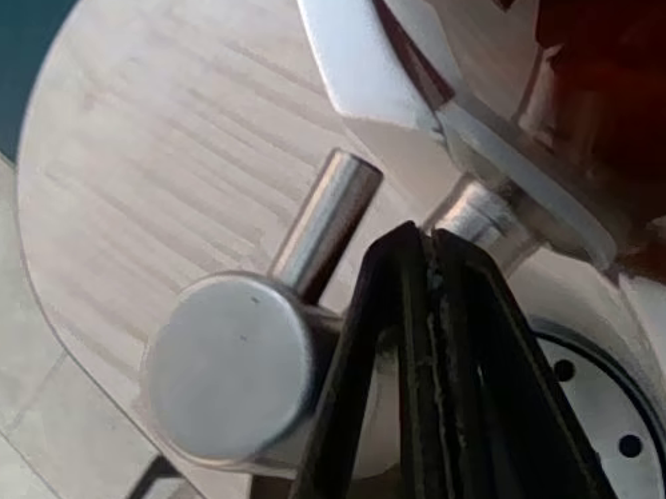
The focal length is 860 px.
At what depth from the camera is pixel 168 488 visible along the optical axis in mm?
1008

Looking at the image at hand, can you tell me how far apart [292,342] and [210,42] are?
1.188ft

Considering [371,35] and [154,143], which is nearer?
[371,35]

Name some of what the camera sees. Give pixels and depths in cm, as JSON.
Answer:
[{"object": "knob", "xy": [234, 374], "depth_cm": 12.1}]

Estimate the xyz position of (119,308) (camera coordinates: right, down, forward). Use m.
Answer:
(-0.109, 0.030, 0.437)

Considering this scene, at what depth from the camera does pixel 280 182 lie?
419 millimetres

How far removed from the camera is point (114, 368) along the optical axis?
1.410 feet

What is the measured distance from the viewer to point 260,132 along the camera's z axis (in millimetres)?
428

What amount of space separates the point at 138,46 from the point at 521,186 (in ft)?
1.251

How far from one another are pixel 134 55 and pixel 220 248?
126mm

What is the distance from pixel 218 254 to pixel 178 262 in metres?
0.023

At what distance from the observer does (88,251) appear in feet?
1.484

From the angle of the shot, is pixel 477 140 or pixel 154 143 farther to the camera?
pixel 154 143

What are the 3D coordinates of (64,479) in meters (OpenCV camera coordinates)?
(-0.425, 0.364, 1.343)

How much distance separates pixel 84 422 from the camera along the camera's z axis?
4.430 feet

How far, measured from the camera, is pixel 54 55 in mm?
492

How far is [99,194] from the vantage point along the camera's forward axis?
1.500ft

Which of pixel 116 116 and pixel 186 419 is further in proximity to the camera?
pixel 116 116
